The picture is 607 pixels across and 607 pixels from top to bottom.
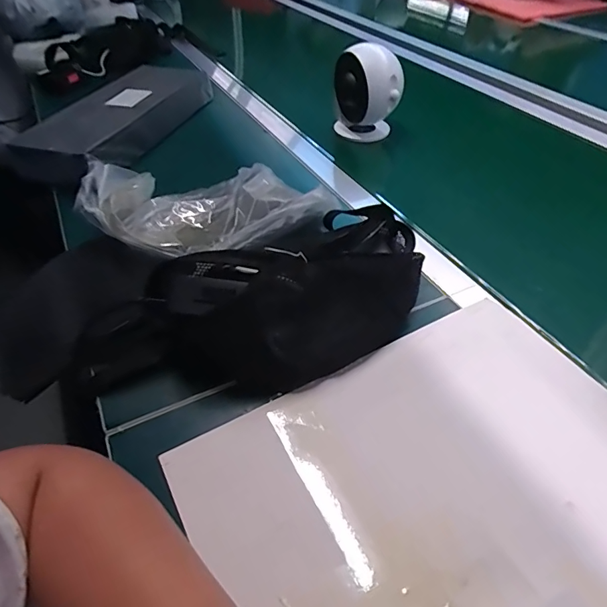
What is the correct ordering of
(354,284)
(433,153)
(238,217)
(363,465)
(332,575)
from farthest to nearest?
1. (433,153)
2. (238,217)
3. (354,284)
4. (363,465)
5. (332,575)

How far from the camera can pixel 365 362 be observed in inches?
16.16

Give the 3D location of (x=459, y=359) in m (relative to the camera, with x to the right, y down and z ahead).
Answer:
(0.139, 0.050, 0.404)

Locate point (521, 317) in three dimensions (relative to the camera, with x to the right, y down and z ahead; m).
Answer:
(0.217, 0.014, 0.450)

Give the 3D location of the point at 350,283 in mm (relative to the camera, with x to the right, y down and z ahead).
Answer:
(42, -19, 411)

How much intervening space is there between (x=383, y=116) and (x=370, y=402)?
51.4cm

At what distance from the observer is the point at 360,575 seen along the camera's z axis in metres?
0.289

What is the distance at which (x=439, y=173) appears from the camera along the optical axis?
2.717ft

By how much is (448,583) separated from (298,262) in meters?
0.266

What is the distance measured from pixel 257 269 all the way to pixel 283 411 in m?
0.122

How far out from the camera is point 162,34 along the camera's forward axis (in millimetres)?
1225

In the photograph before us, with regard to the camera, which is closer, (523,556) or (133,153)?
(523,556)

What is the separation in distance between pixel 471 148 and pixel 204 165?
20.85 inches

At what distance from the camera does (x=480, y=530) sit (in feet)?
1.016

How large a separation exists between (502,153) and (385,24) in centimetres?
110.0

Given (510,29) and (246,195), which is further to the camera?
(510,29)

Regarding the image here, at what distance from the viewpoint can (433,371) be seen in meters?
0.397

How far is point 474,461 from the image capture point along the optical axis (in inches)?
13.58

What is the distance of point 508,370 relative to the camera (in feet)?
1.299

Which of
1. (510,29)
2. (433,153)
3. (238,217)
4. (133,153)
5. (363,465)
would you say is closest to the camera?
(363,465)

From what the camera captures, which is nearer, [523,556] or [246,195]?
[523,556]

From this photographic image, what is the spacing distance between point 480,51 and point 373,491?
172.2cm

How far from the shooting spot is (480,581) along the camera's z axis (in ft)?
0.938
